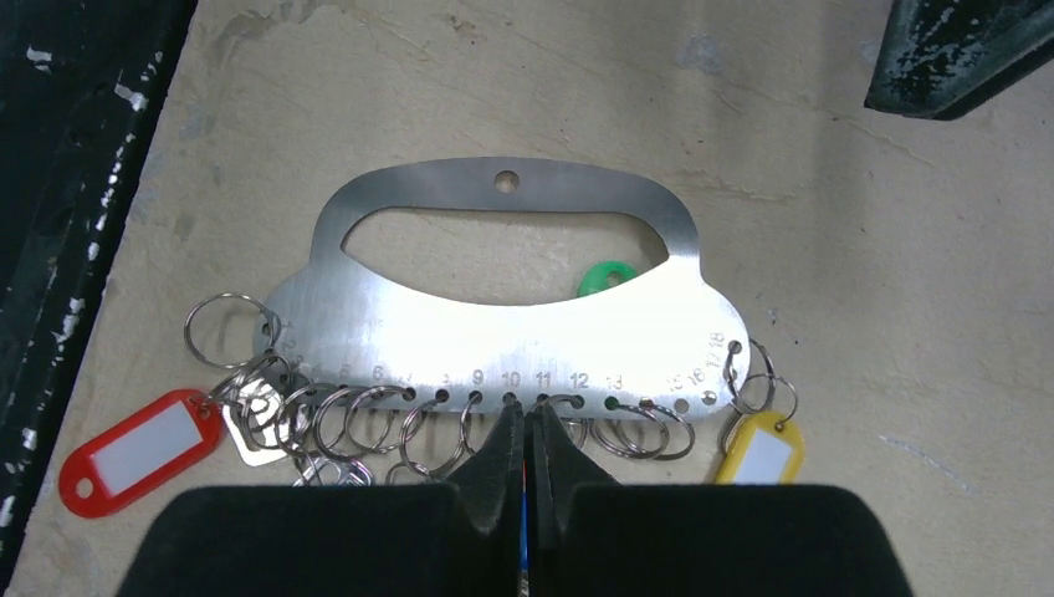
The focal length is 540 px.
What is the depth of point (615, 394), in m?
0.169
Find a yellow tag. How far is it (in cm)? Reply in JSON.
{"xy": [766, 448], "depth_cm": 17.2}
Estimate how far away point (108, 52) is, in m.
0.178
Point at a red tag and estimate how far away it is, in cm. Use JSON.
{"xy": [118, 467], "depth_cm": 15.8}
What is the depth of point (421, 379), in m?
0.167
